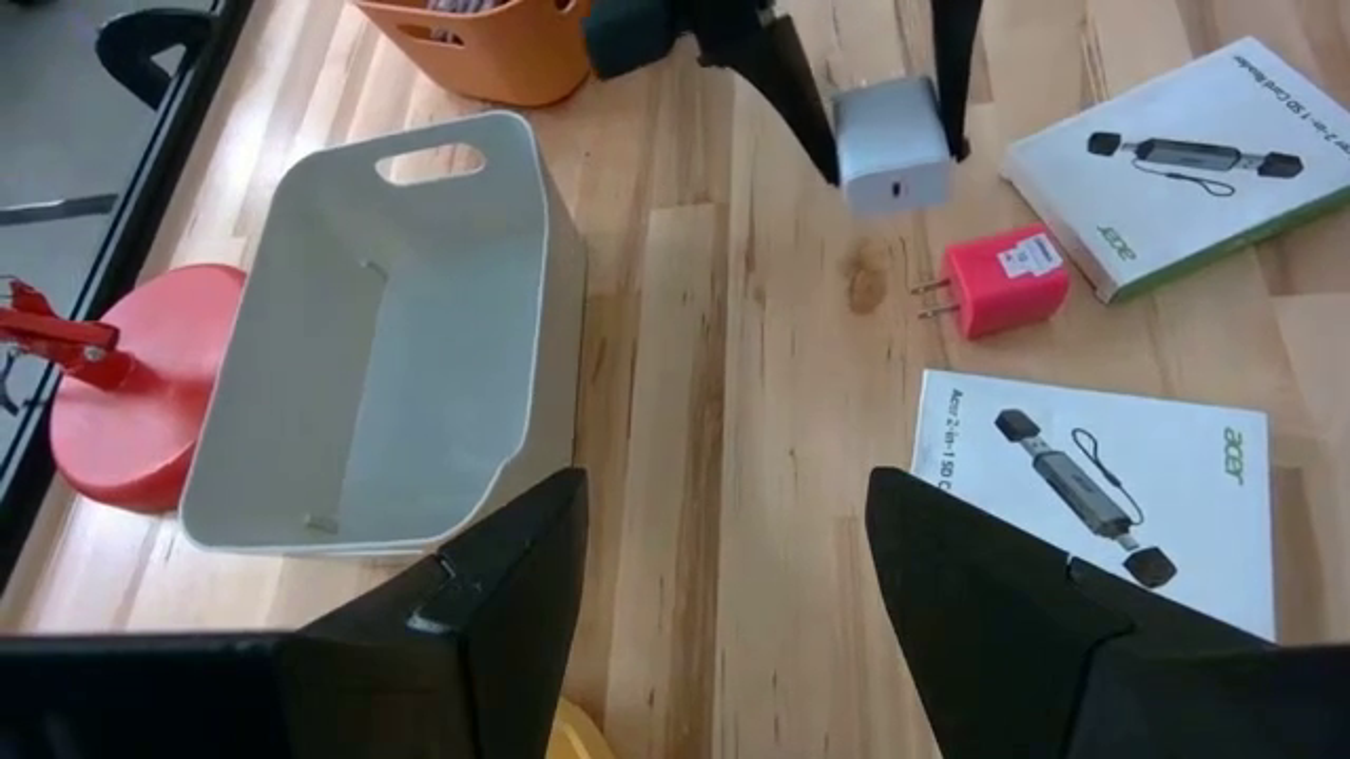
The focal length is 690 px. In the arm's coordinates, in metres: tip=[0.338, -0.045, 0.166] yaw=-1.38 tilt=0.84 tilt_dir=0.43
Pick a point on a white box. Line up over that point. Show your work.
White box: pixel (1203, 161)
Spot straight below the gripper: (829, 631)
Error right in the picture ≈ 0.176 m
Error up in the picture ≈ 0.181 m
Picture right, in the arm's axes = (cos(yaw), sin(yaw)) = (cos(-1.38), sin(-1.38)) = (0.190, -0.982)
Picture up, in the arm's axes = (-sin(yaw), cos(yaw)) = (0.982, 0.190)
Move = error right × picture right + error up × picture up = 0.176 × (0.190, -0.982) + 0.181 × (0.982, 0.190) = (0.211, -0.138) m
Goal = tip + move = (0.338, -0.045) + (0.211, -0.138) = (0.549, -0.183) m
Distance to move = √(0.211² + (-0.138)²) = 0.252 m
Lined up before the move (within 0.02 m)? 0.252 ≥ 0.02, so no
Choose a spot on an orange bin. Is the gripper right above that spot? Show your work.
Orange bin: pixel (503, 53)
Spot straight below the gripper: (829, 631)
Error right in the picture ≈ -0.144 m
Error up in the picture ≈ 0.304 m
Picture right, in the arm's axes = (cos(yaw), sin(yaw)) = (cos(-1.38), sin(-1.38)) = (0.190, -0.982)
Picture up, in the arm's axes = (-sin(yaw), cos(yaw)) = (0.982, 0.190)
Move = error right × picture right + error up × picture up = -0.144 × (0.190, -0.982) + 0.304 × (0.982, 0.190) = (0.271, 0.199) m
Goal = tip + move = (0.338, -0.045) + (0.271, 0.199) = (0.609, 0.154) m
Distance to move = √(0.271² + 0.199²) = 0.336 m
Lined up (within 0.02 m)? 0.336 ≥ 0.02, so no
